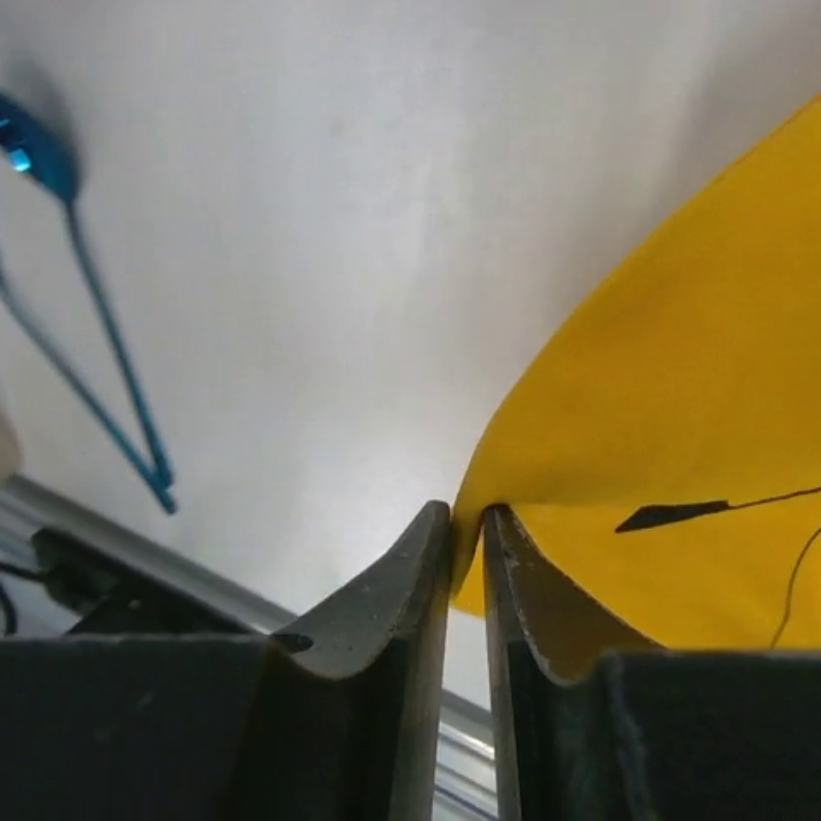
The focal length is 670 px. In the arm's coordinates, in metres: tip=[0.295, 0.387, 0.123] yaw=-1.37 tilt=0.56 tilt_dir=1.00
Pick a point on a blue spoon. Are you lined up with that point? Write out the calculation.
Blue spoon: at (28, 144)
Where the gripper would land: (465, 507)
Offset right in the image ≈ -0.245 m
Offset up in the image ≈ 0.053 m
Image right, in the arm's axes = (cos(yaw), sin(yaw)) = (cos(-1.37), sin(-1.37)) = (0.199, -0.980)
Image up, in the arm's axes = (-sin(yaw), cos(yaw)) = (0.980, 0.199)
Move = offset right × image right + offset up × image up = -0.245 × (0.199, -0.980) + 0.053 × (0.980, 0.199) = (0.003, 0.251) m
Target = tip + move = (0.295, 0.387) + (0.003, 0.251) = (0.298, 0.638) m
Length of the move = √(0.003² + 0.251²) = 0.251 m
Lined up (within 0.02 m)? 0.251 ≥ 0.02, so no
